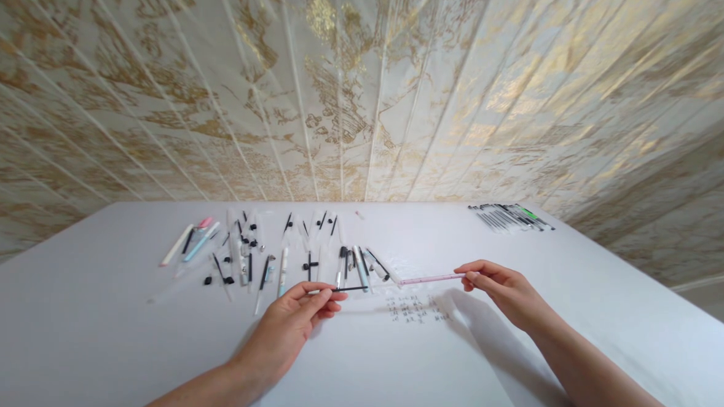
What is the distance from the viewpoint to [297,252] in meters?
0.38

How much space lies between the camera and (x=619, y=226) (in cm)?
79.6

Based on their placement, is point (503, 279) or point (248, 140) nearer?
point (503, 279)

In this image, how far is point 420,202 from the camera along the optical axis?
1.985ft

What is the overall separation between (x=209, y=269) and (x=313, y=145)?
0.35 m

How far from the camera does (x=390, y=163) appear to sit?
18.13 inches

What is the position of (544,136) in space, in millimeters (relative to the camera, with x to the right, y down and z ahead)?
(431, -209, 444)

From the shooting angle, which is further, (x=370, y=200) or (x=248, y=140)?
(x=370, y=200)

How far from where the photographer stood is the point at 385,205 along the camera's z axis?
56.8 centimetres

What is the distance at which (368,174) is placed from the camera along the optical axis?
479 millimetres

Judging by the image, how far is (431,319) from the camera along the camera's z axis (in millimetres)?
285

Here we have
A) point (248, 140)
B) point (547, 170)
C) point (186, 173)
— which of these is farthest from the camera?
point (547, 170)

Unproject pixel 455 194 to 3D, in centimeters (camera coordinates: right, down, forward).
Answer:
(29.6, -3.8, 59.6)

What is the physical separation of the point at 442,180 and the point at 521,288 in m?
0.37

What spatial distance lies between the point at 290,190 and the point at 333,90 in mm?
303

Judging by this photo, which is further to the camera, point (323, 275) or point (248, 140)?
point (248, 140)

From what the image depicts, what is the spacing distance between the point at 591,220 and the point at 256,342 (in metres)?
1.34

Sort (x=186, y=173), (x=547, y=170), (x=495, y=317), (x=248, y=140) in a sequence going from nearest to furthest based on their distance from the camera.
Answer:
1. (x=495, y=317)
2. (x=248, y=140)
3. (x=186, y=173)
4. (x=547, y=170)

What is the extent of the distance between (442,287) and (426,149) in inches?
14.92

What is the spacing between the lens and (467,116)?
1.251ft

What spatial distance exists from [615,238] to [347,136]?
4.329ft

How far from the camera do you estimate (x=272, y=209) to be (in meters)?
0.50

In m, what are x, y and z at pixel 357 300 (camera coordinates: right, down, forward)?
(-0.007, 0.213, 0.307)
